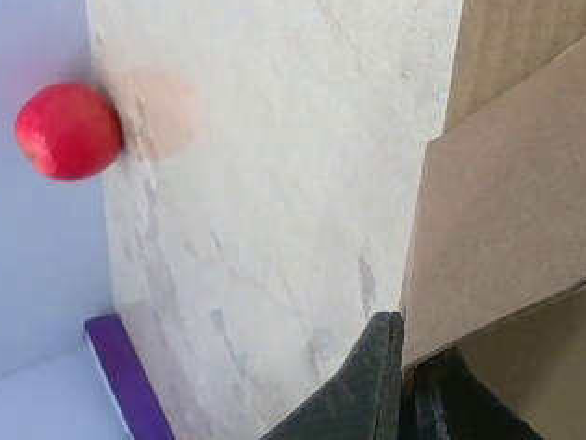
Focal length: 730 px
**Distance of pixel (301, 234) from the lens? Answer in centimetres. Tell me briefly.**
The camera sees pixel (301, 234) at a depth of 38.3 centimetres.

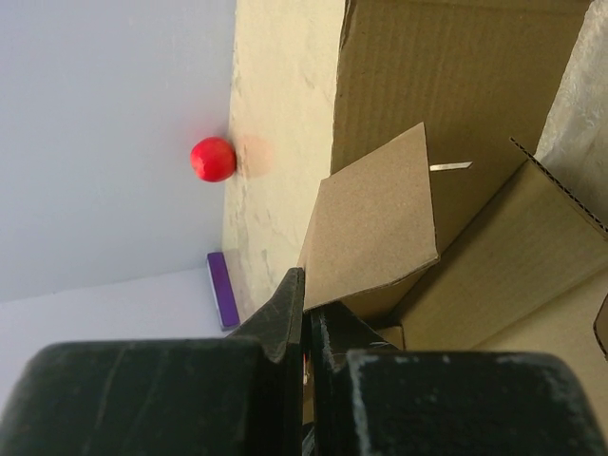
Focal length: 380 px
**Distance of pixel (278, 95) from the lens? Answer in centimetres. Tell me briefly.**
The camera sees pixel (278, 95) at a depth of 42.1 centimetres.

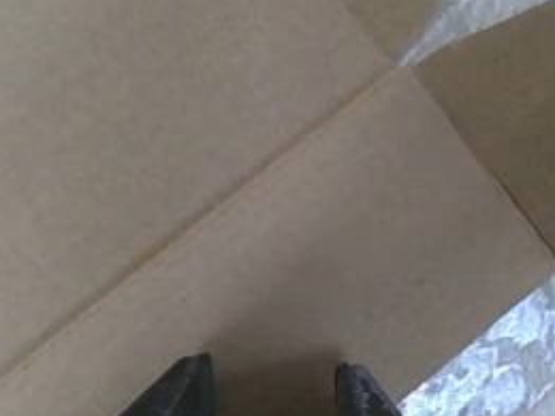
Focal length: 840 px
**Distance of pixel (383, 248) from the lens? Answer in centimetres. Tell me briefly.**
The camera sees pixel (383, 248) at a depth of 15.6 centimetres.

